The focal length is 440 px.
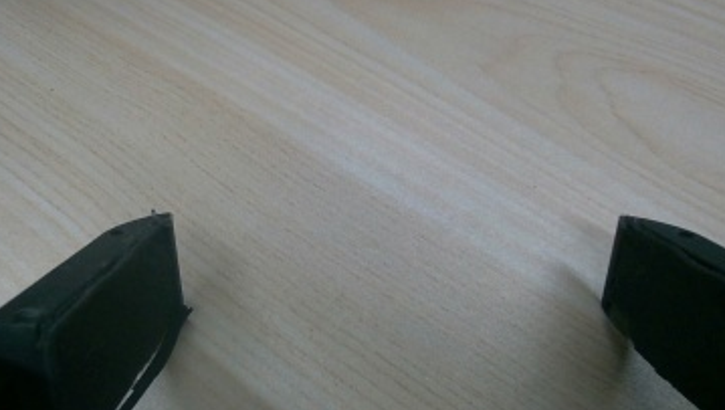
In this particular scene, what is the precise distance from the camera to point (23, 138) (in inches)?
4.57

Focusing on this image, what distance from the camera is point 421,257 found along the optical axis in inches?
4.06

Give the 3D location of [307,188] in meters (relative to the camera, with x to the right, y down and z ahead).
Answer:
(-0.014, -0.004, 0.110)

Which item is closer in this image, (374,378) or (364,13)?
(374,378)

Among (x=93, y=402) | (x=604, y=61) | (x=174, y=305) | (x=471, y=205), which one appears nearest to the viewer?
(x=93, y=402)

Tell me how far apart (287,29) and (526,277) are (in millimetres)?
100

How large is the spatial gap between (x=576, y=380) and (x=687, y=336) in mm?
29

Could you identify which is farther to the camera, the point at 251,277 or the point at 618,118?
the point at 618,118

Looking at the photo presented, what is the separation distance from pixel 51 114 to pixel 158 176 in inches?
1.58

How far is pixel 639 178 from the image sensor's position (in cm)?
11.3

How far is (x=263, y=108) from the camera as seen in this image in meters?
0.122

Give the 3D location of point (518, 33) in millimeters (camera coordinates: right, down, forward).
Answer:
(48, -53, 136)

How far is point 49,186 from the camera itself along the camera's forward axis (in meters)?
0.110

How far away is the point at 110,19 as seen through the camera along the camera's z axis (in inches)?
5.38

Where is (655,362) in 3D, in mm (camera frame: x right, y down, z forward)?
(50, 27, 76)

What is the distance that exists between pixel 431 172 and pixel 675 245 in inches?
2.19

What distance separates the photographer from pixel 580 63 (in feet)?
0.430

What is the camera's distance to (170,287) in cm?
8.0

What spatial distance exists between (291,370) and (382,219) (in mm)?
40

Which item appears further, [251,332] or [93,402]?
[251,332]

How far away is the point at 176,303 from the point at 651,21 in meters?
0.160

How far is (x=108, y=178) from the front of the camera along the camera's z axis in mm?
111

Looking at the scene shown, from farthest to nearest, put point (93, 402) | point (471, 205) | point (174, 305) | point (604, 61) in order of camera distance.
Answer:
1. point (604, 61)
2. point (471, 205)
3. point (174, 305)
4. point (93, 402)
